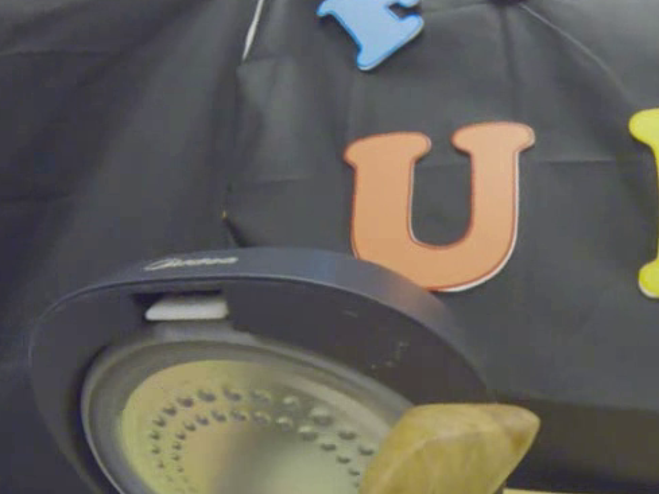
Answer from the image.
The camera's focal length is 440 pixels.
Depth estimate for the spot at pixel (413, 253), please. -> About 754 mm
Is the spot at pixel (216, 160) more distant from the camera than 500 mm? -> Yes
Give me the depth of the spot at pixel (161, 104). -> About 869 mm
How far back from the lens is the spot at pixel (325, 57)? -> About 949 mm
